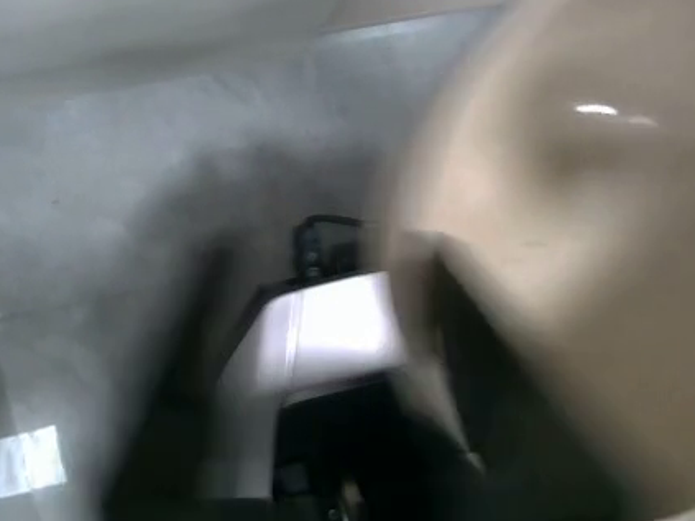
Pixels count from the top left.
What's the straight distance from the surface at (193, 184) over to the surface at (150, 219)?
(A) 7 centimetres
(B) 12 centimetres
A
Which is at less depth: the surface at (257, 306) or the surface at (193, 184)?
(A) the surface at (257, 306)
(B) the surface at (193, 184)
A
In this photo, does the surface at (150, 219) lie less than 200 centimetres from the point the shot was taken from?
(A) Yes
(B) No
A
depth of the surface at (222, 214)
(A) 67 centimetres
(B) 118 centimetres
A
